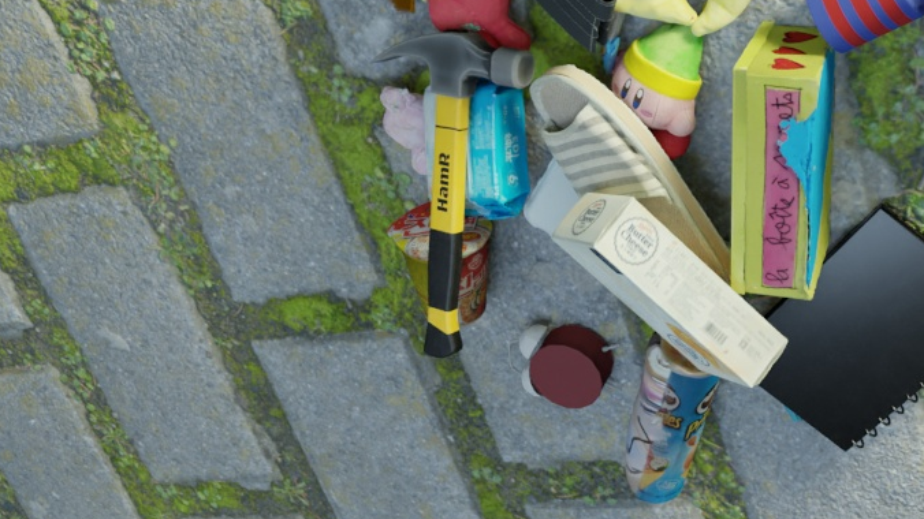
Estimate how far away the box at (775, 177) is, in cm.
110.8
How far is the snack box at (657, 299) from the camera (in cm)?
112.7
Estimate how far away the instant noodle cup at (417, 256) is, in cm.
131.6
